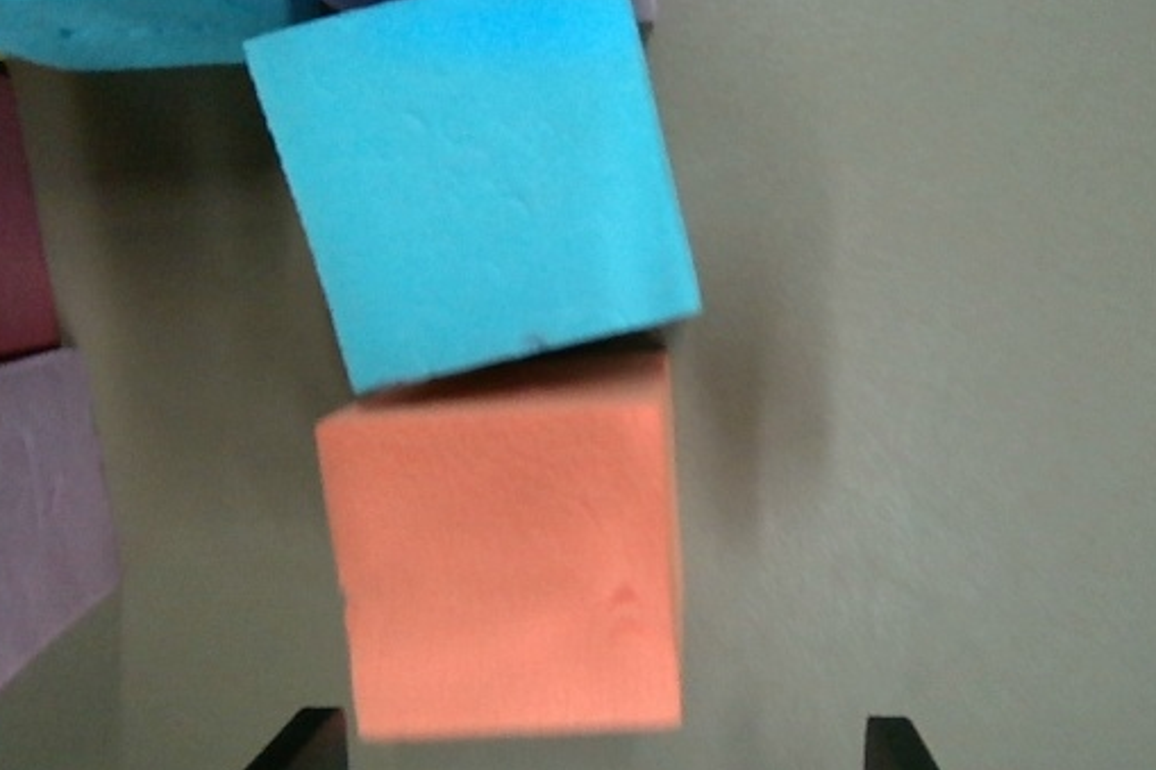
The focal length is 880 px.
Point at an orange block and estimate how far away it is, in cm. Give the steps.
Position in the image: (503, 498)
Endpoints: (338, 556), (678, 538)
Apparent size = √((678 − 338)² + (556 − 538)²) = 340 px
Actual size ≈ 5.6 cm
Depth = focal length × actual size ÷ apparent size = 880 × 5.6 ÷ 340 = 14.5 cm
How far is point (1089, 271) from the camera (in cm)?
19.9
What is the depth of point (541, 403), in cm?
14.3
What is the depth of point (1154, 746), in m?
0.224
